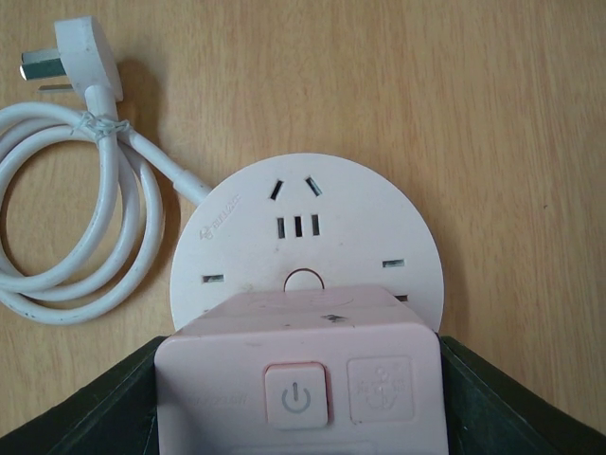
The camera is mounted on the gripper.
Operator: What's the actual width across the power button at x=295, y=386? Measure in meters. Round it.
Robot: About 0.01 metres.
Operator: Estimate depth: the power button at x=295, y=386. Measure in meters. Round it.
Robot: About 0.07 metres.
